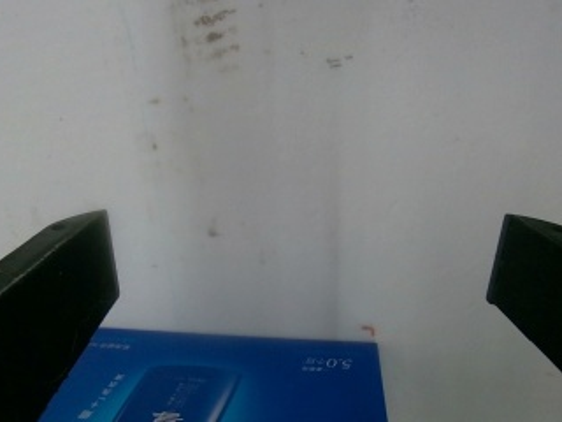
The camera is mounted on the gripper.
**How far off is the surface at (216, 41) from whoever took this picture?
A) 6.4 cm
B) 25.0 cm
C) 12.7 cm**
B) 25.0 cm

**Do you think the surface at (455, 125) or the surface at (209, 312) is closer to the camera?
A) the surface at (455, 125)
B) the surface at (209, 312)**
A) the surface at (455, 125)

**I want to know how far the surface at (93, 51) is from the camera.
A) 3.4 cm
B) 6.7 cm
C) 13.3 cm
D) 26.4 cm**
D) 26.4 cm

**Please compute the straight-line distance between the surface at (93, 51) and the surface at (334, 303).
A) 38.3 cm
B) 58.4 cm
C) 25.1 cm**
C) 25.1 cm

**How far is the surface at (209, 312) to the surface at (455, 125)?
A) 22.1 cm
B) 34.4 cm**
A) 22.1 cm

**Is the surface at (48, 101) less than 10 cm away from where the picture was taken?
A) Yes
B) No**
B) No

